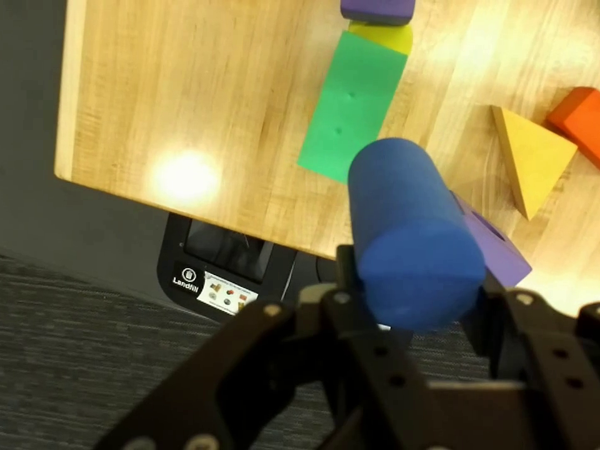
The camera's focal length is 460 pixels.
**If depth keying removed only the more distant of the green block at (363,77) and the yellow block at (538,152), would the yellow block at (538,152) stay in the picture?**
no

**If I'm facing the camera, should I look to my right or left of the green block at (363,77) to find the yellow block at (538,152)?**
left

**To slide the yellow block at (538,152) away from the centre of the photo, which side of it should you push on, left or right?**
left

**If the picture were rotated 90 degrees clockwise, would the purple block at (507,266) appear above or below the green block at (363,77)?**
below

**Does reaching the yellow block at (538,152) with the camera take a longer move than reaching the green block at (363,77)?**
yes

